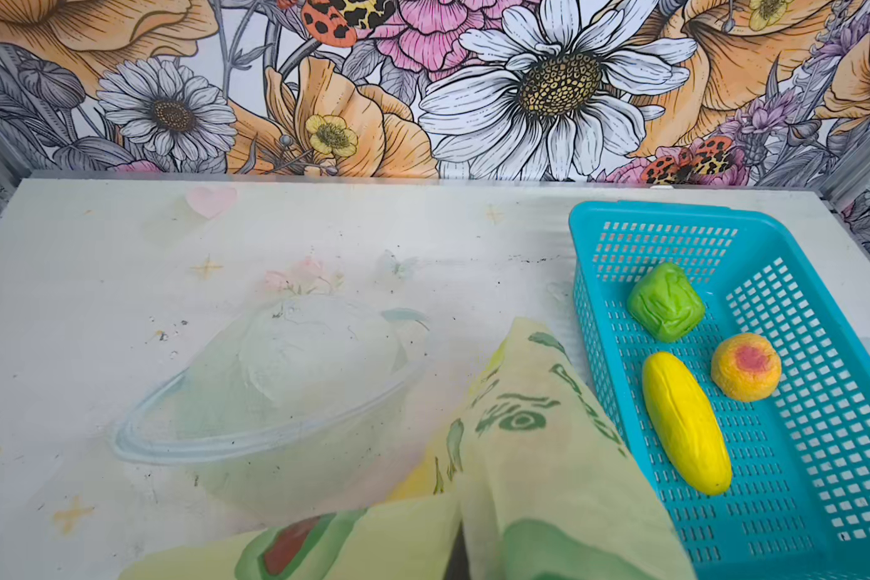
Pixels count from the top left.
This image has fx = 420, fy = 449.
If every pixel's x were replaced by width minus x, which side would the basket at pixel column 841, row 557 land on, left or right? left
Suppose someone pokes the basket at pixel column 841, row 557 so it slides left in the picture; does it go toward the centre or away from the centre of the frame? toward the centre
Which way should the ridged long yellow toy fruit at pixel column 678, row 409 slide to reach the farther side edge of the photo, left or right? left
